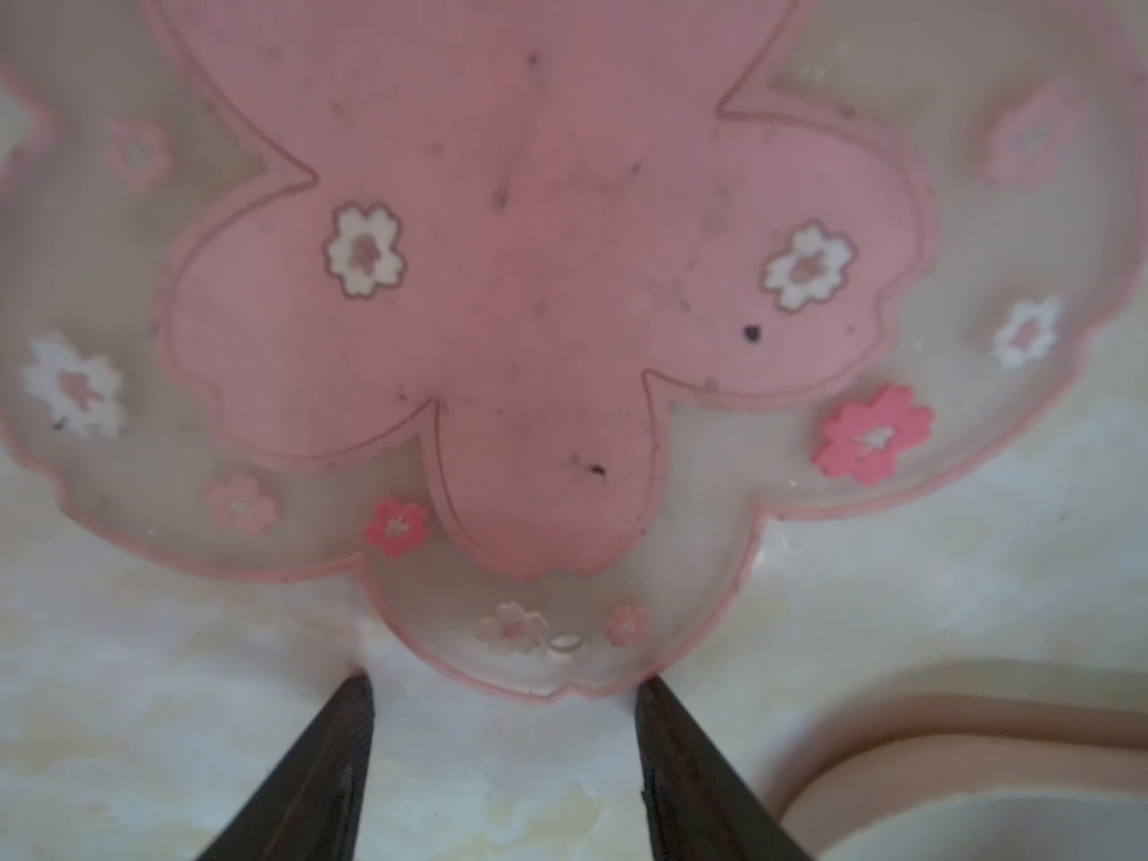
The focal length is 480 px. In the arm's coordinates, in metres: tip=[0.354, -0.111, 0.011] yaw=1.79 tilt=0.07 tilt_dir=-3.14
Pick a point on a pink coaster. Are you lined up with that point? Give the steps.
Pink coaster: at (544, 252)
Going straight down, the gripper lands at: (505, 694)
Offset right in the image ≈ 0.005 m
Offset up in the image ≈ 0.079 m
Image right, in the arm's axes = (cos(yaw), sin(yaw)) = (cos(1.79), sin(1.79)) = (-0.217, 0.976)
Image up, in the arm's axes = (-sin(yaw), cos(yaw)) = (-0.976, -0.217)
Move = offset right * image right + offset up * image up = 0.005 * (-0.217, 0.976) + 0.079 * (-0.976, -0.217) = (-0.078, -0.012) m
Goal = tip + move = (0.354, -0.111) + (-0.078, -0.012) = (0.276, -0.123) m
Length of the move = sqrt((-0.078)^2 + (-0.012)^2) = 0.079 m
Lined up (within 0.02 m)? 0.079 >= 0.02, so no
